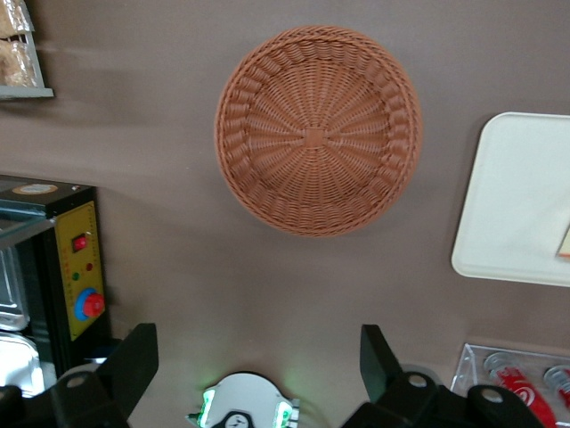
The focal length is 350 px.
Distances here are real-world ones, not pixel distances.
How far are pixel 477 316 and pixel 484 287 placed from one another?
0.058 meters

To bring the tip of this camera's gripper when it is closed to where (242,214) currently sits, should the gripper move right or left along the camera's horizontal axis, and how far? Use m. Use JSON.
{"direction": "left", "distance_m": 0.066}

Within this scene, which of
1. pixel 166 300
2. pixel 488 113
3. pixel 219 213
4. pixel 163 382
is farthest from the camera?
pixel 163 382

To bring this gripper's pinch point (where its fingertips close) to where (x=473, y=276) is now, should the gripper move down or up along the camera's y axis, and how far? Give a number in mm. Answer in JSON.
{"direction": "down", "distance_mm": 46}

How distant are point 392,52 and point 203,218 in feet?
1.315

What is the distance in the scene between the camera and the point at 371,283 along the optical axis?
61.5 centimetres

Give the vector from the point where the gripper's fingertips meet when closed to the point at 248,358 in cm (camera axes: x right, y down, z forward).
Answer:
(-6.8, 23.2, 54.1)

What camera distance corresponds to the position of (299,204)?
0.567m

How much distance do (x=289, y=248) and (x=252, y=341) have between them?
22.2 centimetres

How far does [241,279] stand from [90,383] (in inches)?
21.45

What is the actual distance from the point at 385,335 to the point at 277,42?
1.740 ft

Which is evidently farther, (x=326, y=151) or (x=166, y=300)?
(x=166, y=300)

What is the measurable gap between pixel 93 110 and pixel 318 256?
45.3 centimetres

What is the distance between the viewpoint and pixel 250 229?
0.608m

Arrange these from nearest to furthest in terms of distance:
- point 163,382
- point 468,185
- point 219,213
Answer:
point 468,185
point 219,213
point 163,382

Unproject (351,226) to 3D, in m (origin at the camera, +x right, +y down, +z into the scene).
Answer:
(0.097, 0.011, 0.527)

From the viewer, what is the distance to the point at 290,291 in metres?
0.640

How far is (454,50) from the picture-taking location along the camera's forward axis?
0.480 metres

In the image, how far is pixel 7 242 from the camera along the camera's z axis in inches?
17.78

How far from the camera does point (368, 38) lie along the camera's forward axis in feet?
1.446

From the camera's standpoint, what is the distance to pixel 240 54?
0.516 meters

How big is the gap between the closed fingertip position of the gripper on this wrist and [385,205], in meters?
0.386

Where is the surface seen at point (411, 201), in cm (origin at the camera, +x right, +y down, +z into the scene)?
(20.1, -2.7, 55.7)

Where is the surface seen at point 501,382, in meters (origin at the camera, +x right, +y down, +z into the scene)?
(0.369, 0.282, 0.590)

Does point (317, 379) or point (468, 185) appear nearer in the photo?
point (468, 185)

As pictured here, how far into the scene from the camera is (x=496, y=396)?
94mm
